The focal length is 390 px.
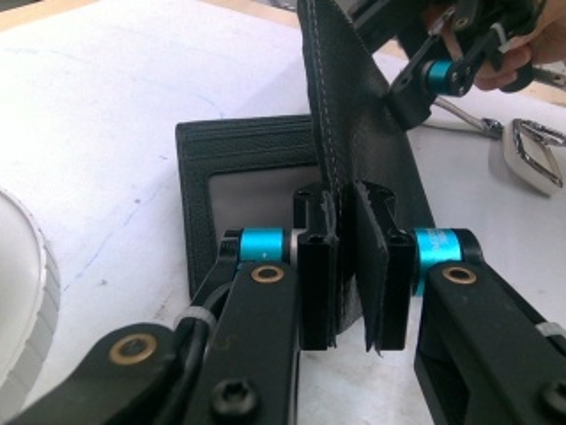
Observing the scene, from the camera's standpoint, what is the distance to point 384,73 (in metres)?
0.360

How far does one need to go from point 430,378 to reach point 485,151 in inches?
10.05

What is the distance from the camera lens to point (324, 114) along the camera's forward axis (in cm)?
11.5

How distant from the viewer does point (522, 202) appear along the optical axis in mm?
241

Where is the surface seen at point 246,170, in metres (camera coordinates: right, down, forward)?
(-0.017, -0.020, 0.188)

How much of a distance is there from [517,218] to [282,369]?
0.229m

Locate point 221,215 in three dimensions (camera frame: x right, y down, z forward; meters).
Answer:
(-0.028, 0.001, 0.179)

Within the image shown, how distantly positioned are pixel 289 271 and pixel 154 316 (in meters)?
0.100

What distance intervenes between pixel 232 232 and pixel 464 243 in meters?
0.053

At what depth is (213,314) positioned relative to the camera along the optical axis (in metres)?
0.071

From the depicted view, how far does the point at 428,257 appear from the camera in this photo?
0.263 feet

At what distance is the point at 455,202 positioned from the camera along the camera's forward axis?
231 mm

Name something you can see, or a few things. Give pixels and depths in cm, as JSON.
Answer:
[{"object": "black wallet", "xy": [356, 167], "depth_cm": 13.8}]

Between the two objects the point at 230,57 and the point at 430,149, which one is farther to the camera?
the point at 230,57

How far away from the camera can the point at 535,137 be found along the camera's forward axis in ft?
0.938

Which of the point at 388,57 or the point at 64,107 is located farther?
the point at 388,57

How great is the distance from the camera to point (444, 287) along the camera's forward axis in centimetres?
6.8

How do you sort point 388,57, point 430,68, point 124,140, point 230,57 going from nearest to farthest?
point 430,68 → point 124,140 → point 230,57 → point 388,57
